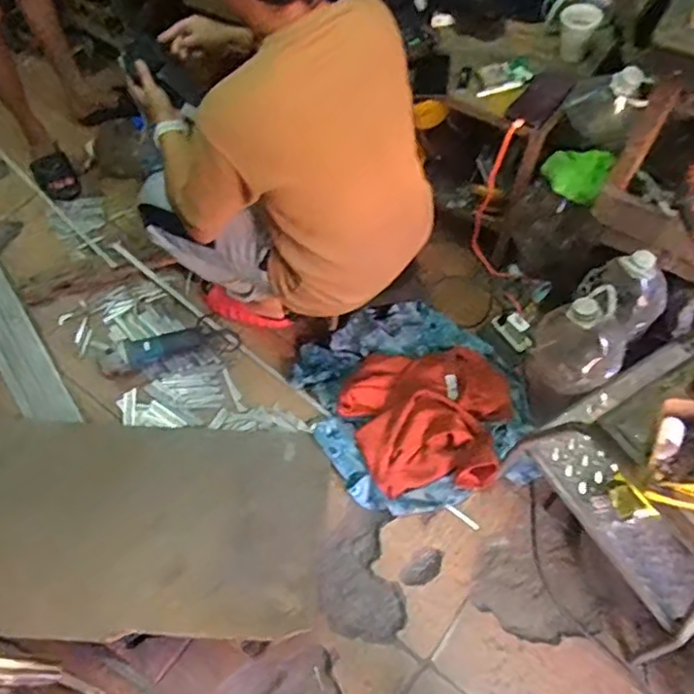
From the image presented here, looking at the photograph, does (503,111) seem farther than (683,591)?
Yes

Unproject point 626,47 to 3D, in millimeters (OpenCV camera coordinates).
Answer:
(572, -614, 1277)

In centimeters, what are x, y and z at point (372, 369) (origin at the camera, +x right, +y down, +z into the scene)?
(6.1, 5.4, 146.7)

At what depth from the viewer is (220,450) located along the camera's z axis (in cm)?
128.0

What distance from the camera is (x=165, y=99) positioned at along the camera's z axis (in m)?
1.157

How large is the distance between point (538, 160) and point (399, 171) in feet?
1.025

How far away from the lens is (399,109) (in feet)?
3.588

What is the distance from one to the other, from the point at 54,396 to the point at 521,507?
1.072m

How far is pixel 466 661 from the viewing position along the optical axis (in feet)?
3.877

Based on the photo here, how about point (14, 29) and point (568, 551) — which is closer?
point (568, 551)

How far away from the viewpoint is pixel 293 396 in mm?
1493

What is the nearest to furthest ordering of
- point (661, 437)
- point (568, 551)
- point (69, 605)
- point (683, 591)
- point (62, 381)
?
1. point (661, 437)
2. point (683, 591)
3. point (69, 605)
4. point (568, 551)
5. point (62, 381)

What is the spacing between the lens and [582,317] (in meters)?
1.121

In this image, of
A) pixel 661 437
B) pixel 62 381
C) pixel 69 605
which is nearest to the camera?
pixel 661 437

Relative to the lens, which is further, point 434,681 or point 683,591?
point 434,681

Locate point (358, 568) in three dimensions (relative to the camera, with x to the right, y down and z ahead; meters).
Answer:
(0.023, 0.445, 1.256)

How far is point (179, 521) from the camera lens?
3.811ft

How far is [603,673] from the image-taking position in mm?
1158

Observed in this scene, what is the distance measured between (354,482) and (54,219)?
104.6 cm

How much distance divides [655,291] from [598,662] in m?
0.701

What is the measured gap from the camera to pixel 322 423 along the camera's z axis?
1404mm

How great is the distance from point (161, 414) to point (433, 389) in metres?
0.613

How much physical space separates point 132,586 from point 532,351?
34.53 inches
